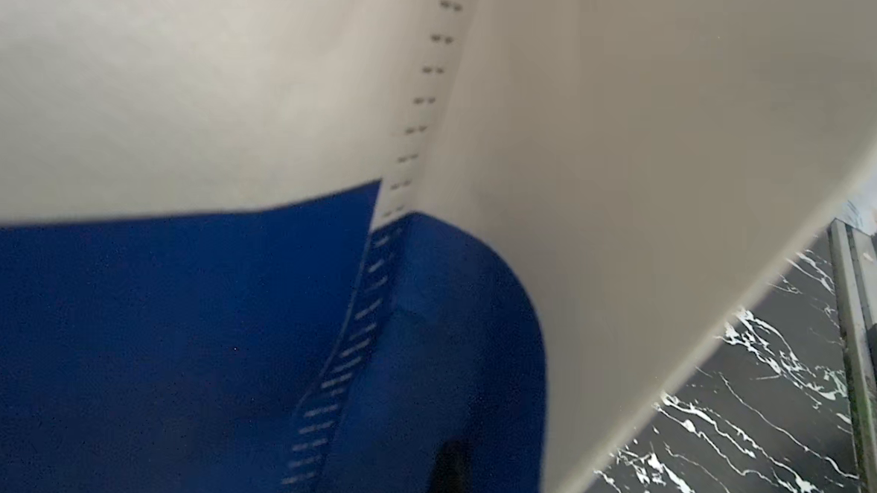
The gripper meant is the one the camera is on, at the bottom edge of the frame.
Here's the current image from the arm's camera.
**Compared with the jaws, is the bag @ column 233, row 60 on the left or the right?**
left

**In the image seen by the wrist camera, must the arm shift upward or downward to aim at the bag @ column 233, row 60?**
up

